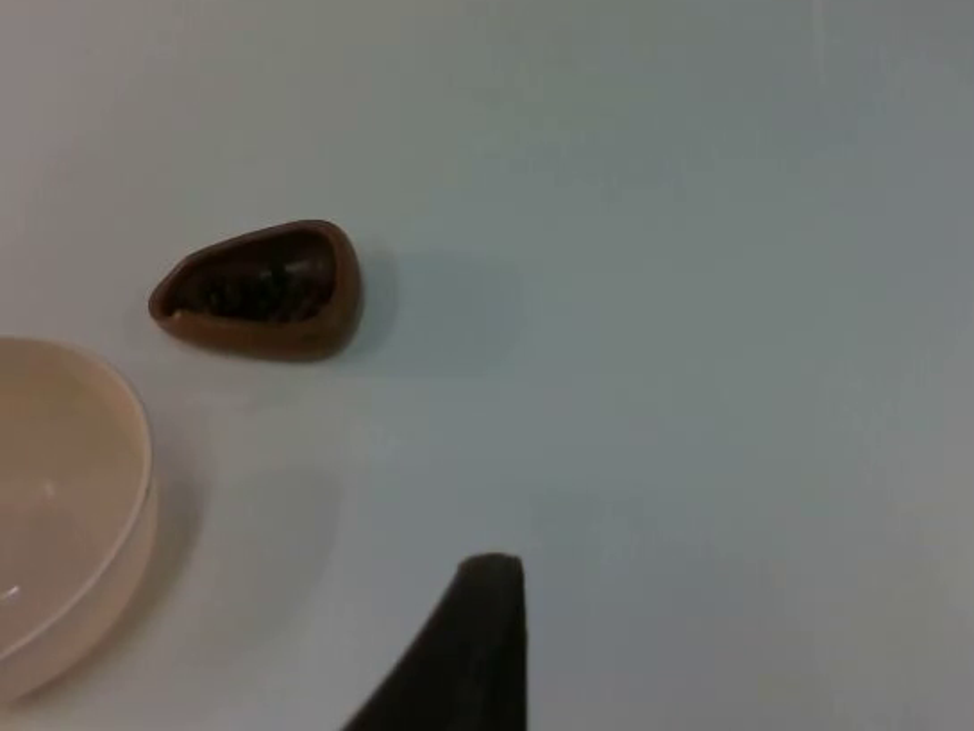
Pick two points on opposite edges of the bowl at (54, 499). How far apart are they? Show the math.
Actual span ≈ 11.4 cm
Opposite edges: (79, 351), (79, 660)
Span in pixels = 660 - 351 = 309 px
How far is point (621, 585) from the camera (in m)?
0.419
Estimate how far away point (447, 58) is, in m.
0.644
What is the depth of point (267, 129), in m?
0.608
